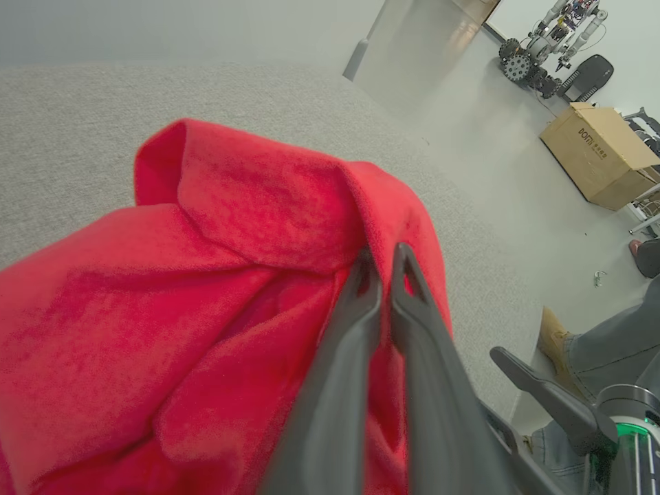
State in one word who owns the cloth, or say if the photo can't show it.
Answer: Unknown
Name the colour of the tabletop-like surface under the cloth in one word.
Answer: Grey
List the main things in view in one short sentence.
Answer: A red cloth held by a dark gripper, a grey surface, a cardboard box, a wheeled robot and part of a person's legs.
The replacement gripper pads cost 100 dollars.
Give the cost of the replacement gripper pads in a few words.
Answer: 100 dollars
Tell me the width of the cardboard box at [594, 155] in the real world. In m, please. No need to be exact. Return JSON.
Answer: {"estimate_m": 0.5}
Let me know the length of the cardboard box at [594, 155]. In m, please. No need to be exact. Return JSON.
Answer: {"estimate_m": 0.7}
How far does the cardboard box at [594, 155] lie from the point of view of this shot, in m? No need to be exact. Return JSON.
Answer: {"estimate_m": 2.0}
